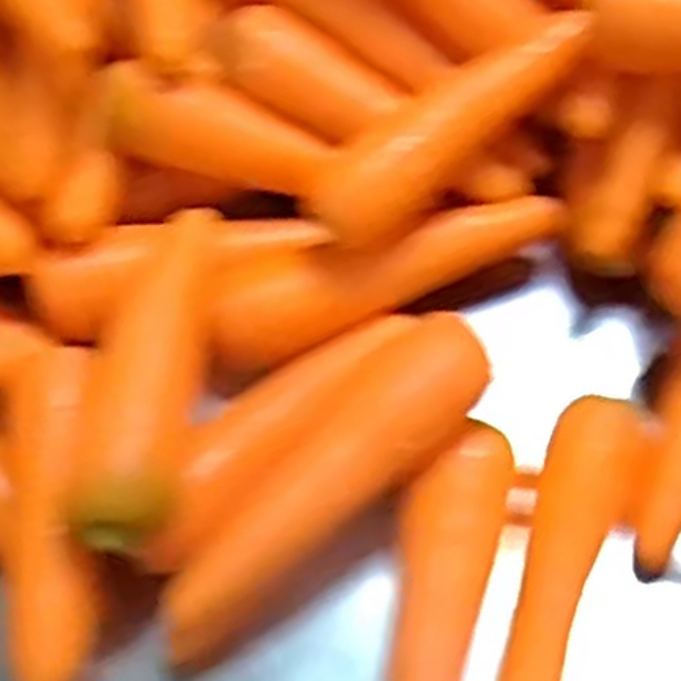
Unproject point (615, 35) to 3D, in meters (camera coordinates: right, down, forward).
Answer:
(0.126, -0.140, 0.506)

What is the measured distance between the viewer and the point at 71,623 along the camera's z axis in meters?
0.464

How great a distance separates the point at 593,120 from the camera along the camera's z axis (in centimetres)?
53.4

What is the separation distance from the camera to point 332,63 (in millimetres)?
573

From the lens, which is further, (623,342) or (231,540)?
(623,342)

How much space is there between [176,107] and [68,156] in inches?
2.21

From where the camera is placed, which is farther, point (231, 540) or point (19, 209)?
point (19, 209)

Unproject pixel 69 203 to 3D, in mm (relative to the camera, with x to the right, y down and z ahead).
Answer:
(-126, -65, 556)

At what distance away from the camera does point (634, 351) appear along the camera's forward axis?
0.585m

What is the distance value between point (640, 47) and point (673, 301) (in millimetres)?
117

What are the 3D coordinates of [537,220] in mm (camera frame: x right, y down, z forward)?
(97, -59, 550)

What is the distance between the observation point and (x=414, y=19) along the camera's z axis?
1.869 ft

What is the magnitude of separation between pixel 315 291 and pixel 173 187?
107mm

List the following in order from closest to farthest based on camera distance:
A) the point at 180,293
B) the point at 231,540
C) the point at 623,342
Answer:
1. the point at 231,540
2. the point at 180,293
3. the point at 623,342

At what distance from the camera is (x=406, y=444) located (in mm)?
480

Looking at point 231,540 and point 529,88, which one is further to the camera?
point 529,88

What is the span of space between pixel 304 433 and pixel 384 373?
0.043 m

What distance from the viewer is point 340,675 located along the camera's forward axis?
48.8 cm

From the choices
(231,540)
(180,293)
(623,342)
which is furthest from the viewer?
(623,342)

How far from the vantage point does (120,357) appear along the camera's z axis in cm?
50.5

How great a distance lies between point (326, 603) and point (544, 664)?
10.0 centimetres

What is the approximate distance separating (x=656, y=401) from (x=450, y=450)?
118 millimetres

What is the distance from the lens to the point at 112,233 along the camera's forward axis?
0.553 meters
